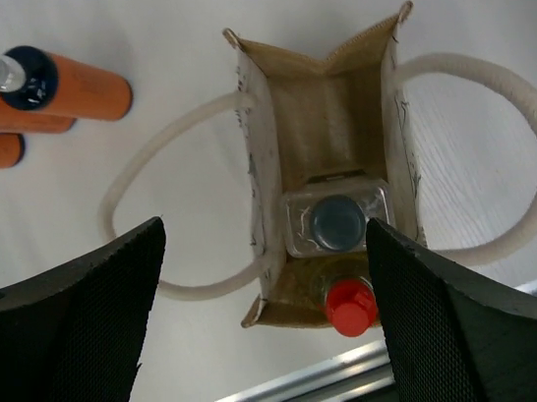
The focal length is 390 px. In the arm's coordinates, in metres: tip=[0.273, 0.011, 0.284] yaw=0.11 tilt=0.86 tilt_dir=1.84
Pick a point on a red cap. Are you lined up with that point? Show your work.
Red cap: pixel (350, 304)
Going straight down, the gripper lands at: (297, 195)
Error right in the picture: about 0.036 m
Error up in the picture: about -0.057 m
Picture right, in the arm's axes = (cos(yaw), sin(yaw)) = (cos(0.11), sin(0.11)) = (0.994, 0.110)
Picture up, in the arm's axes = (-sin(yaw), cos(yaw)) = (-0.110, 0.994)
Move = error right * picture right + error up * picture up = 0.036 * (0.994, 0.110) + (-0.057) * (-0.110, 0.994) = (0.042, -0.053) m
Target = tip + move = (0.273, 0.011) + (0.042, -0.053) = (0.315, -0.042) m
Distance to move = sqrt(0.042^2 + (-0.053)^2) = 0.068 m
Lined up (within 0.02 m)? 0.068 >= 0.02, so no
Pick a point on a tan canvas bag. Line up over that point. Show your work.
Tan canvas bag: pixel (318, 117)
Going straight down, the gripper lands at: (297, 195)
Error right in the picture: about 0.005 m
Error up in the picture: about 0.069 m
Picture right, in the arm's axes = (cos(yaw), sin(yaw)) = (cos(0.11), sin(0.11)) = (0.994, 0.110)
Picture up, in the arm's axes = (-sin(yaw), cos(yaw)) = (-0.110, 0.994)
Move = error right * picture right + error up * picture up = 0.005 * (0.994, 0.110) + 0.069 * (-0.110, 0.994) = (-0.003, 0.069) m
Target = tip + move = (0.273, 0.011) + (-0.003, 0.069) = (0.270, 0.080) m
Distance to move = sqrt((-0.003)^2 + 0.069^2) = 0.069 m
Lined up already (within 0.02 m)? 0.069 >= 0.02, so no
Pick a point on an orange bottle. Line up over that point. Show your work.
Orange bottle: pixel (62, 86)
Going straight down, the gripper lands at: (297, 195)
Error right in the picture: about -0.205 m
Error up in the picture: about 0.085 m
Picture right, in the arm's axes = (cos(yaw), sin(yaw)) = (cos(0.11), sin(0.11)) = (0.994, 0.110)
Picture up, in the arm's axes = (-sin(yaw), cos(yaw)) = (-0.110, 0.994)
Move = error right * picture right + error up * picture up = -0.205 * (0.994, 0.110) + 0.085 * (-0.110, 0.994) = (-0.213, 0.062) m
Target = tip + move = (0.273, 0.011) + (-0.213, 0.062) = (0.060, 0.073) m
Distance to move = sqrt((-0.213)^2 + 0.062^2) = 0.222 m
Lined up already (within 0.02 m)? 0.222 >= 0.02, so no
